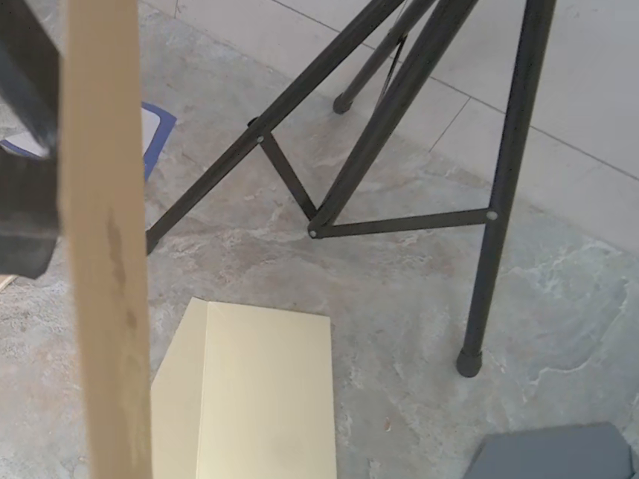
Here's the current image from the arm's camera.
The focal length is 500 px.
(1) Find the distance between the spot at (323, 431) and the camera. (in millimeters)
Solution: 432 mm
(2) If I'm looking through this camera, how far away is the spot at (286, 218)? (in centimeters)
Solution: 53.7 cm
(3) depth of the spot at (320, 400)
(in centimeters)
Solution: 44.7 cm
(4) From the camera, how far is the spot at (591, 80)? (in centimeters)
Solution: 56.1 cm
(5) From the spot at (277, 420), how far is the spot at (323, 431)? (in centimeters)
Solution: 3.9 cm
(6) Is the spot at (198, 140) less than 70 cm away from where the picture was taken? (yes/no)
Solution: Yes
